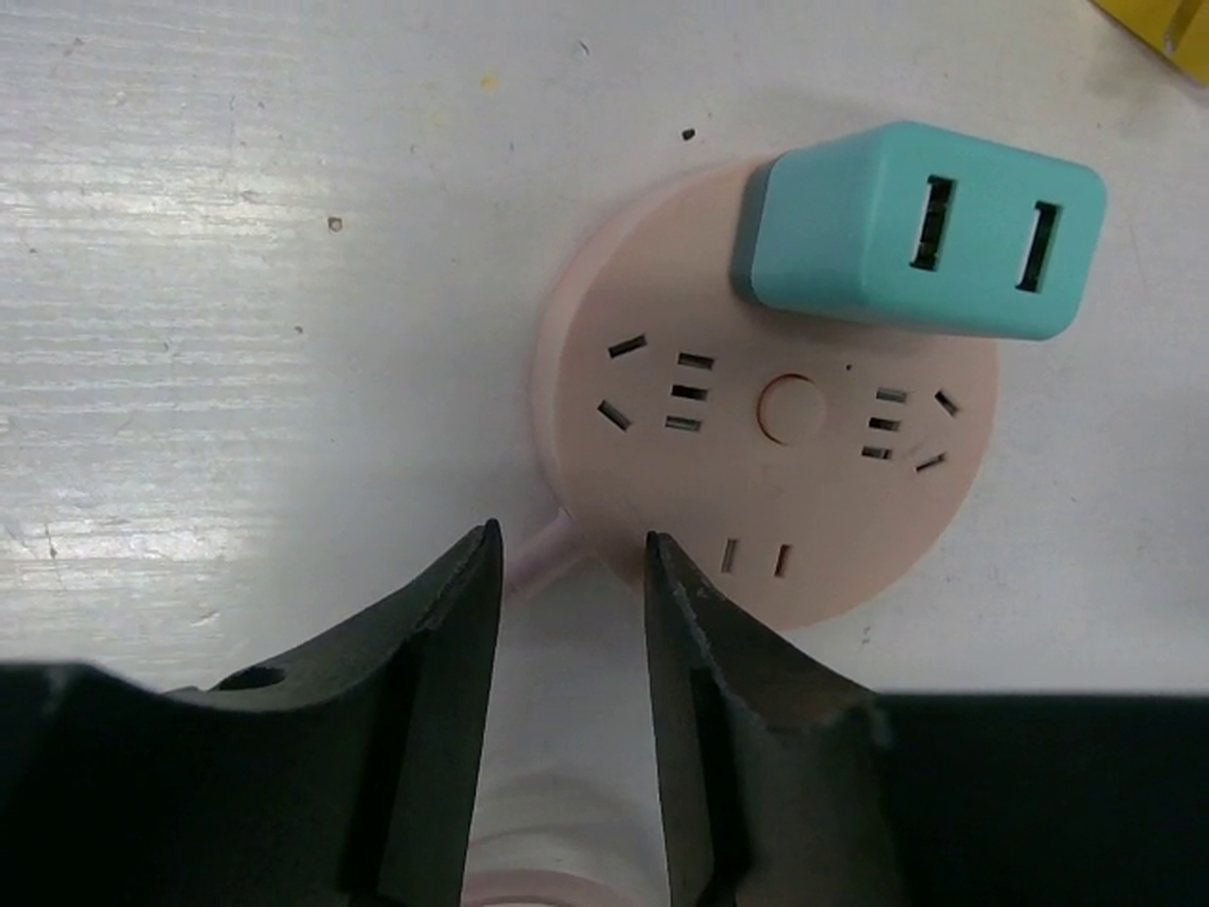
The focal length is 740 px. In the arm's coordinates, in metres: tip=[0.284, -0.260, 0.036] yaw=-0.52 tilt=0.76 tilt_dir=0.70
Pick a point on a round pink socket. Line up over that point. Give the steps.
Round pink socket: at (775, 405)
Where the gripper would land: (542, 515)
Error right in the picture ≈ 0.040 m
Error up in the picture ≈ 0.029 m
Picture right, in the arm's axes = (cos(yaw), sin(yaw)) = (cos(-0.52), sin(-0.52)) = (0.868, -0.497)
Picture up, in the arm's axes = (-sin(yaw), cos(yaw)) = (0.497, 0.868)
Move = error right × picture right + error up × picture up = 0.040 × (0.868, -0.497) + 0.029 × (0.497, 0.868) = (0.049, 0.005) m
Target = tip + move = (0.284, -0.260) + (0.049, 0.005) = (0.333, -0.255) m
Length of the move = √(0.049² + 0.005²) = 0.049 m
Lined up already (within 0.02 m)? 0.049 ≥ 0.02, so no
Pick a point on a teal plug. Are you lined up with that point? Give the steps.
Teal plug: at (920, 231)
Where the gripper would land: (542, 515)
Error right in the picture ≈ 0.035 m
Error up in the picture ≈ 0.057 m
Picture right, in the arm's axes = (cos(yaw), sin(yaw)) = (cos(-0.52), sin(-0.52)) = (0.868, -0.497)
Picture up, in the arm's axes = (-sin(yaw), cos(yaw)) = (0.497, 0.868)
Move = error right × picture right + error up × picture up = 0.035 × (0.868, -0.497) + 0.057 × (0.497, 0.868) = (0.059, 0.032) m
Target = tip + move = (0.284, -0.260) + (0.059, 0.032) = (0.343, -0.228) m
Length of the move = √(0.059² + 0.032²) = 0.067 m
Lined up (within 0.02 m)? 0.067 ≥ 0.02, so no
